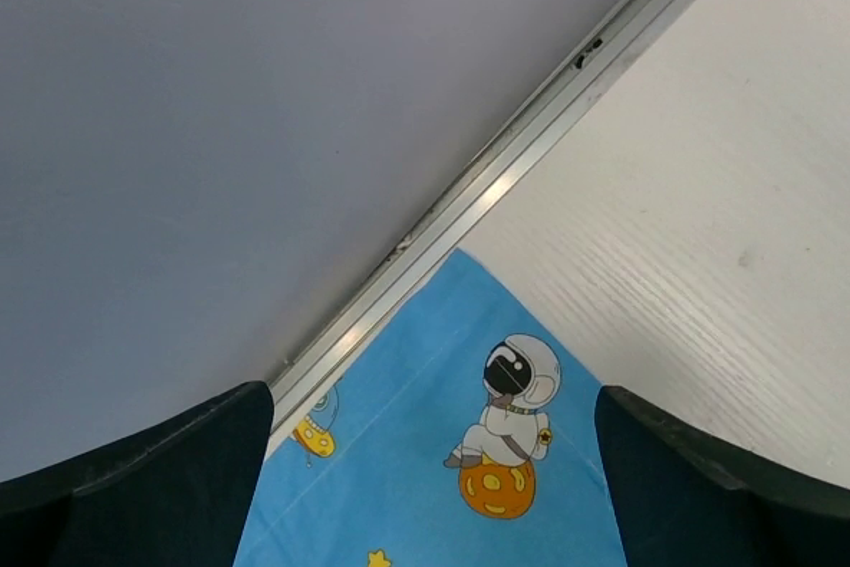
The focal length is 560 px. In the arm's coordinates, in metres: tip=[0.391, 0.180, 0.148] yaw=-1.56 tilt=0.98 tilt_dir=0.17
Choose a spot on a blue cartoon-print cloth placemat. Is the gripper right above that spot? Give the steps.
Blue cartoon-print cloth placemat: at (432, 523)
Spot straight below the gripper: (499, 387)
Offset right in the picture ~ -0.033 m
Offset up in the picture ~ -0.067 m
Picture right, in the arm's axes = (cos(yaw), sin(yaw)) = (cos(-1.56), sin(-1.56)) = (0.011, -1.000)
Picture up, in the arm's axes = (-sin(yaw), cos(yaw)) = (1.000, 0.011)
Move = offset right * picture right + offset up * picture up = -0.033 * (0.011, -1.000) + (-0.067) * (1.000, 0.011) = (-0.067, 0.032) m
Goal = tip + move = (0.391, 0.180) + (-0.067, 0.032) = (0.324, 0.212) m
Distance to move = sqrt((-0.067)**2 + 0.032**2) = 0.074 m
Lined up (within 0.02 m)? 0.074 >= 0.02, so no
